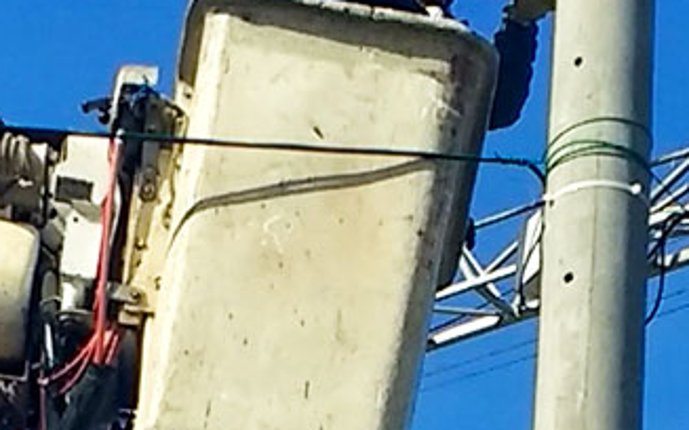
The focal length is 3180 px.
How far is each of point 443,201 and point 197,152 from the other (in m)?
0.41

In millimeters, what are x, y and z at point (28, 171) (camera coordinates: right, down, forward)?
(-605, -83, 6113)

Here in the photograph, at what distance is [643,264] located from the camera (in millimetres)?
4765

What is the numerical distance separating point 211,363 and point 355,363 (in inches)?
9.0

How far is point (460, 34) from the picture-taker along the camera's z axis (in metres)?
5.29

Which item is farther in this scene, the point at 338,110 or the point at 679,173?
the point at 679,173

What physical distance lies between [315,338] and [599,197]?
565mm

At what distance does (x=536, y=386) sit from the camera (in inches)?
185

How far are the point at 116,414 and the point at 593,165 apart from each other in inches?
49.4

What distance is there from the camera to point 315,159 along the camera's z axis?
5.18 m

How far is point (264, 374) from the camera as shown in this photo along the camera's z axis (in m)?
5.04

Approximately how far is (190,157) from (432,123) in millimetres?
406

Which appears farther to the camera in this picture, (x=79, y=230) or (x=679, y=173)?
(x=679, y=173)

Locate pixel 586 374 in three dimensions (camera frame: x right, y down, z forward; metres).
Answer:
(0.35, 0.23, 4.64)

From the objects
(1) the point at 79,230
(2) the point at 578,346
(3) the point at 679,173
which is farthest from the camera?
(3) the point at 679,173

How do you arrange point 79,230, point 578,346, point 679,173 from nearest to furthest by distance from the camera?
point 578,346, point 79,230, point 679,173

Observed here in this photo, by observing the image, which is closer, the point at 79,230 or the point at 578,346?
the point at 578,346

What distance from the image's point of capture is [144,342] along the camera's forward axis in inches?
217

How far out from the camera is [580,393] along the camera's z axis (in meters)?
4.63

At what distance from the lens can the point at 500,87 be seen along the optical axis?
6.03 m

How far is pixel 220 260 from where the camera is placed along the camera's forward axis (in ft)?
16.8

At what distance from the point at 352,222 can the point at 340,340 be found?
0.21 m

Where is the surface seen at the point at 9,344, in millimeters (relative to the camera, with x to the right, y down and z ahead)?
(-625, 242, 5948)
